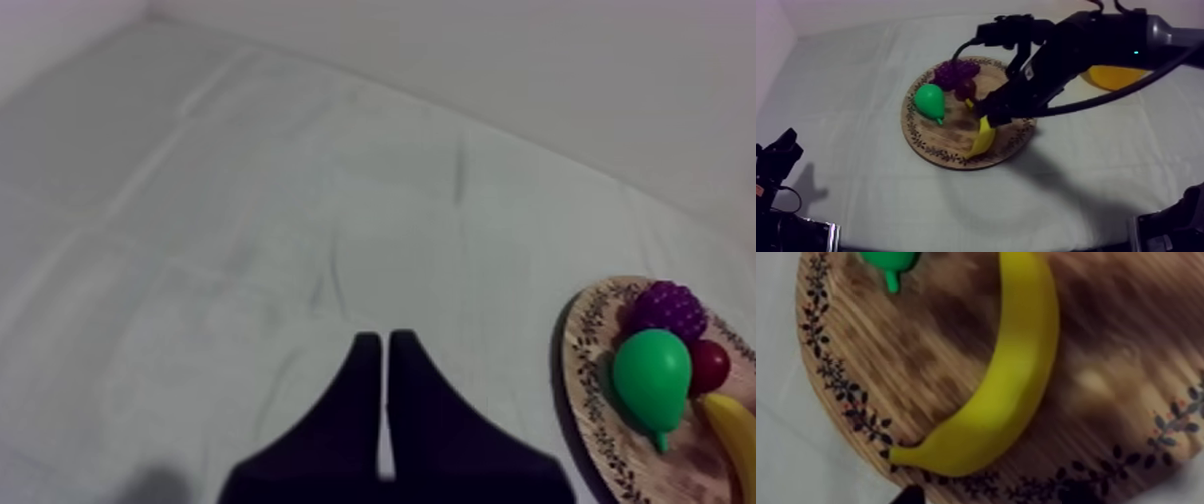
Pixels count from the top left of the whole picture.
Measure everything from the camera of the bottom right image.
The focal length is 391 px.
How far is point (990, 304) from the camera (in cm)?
21.9
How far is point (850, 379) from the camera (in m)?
0.23
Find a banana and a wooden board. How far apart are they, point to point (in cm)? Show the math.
Banana: pixel (1015, 370), depth ≈ 18.5 cm
Wooden board: pixel (1143, 356), depth ≈ 20.1 cm
Offset across the image ≈ 7.1 cm
Depth offset = 20.1 - 18.5 = 1.6 cm
Straight-line distance = √(offset across the image² + depth offset²) = √(7.1² + 1.6²) = 7.3 cm
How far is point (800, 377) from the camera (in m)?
0.25
